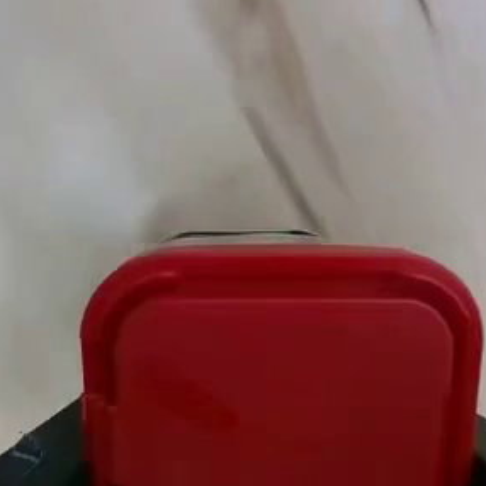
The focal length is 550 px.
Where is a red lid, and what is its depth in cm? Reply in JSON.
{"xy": [282, 357], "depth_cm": 6.7}
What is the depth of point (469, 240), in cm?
16.1
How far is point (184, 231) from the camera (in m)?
0.164
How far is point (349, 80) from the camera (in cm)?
15.4
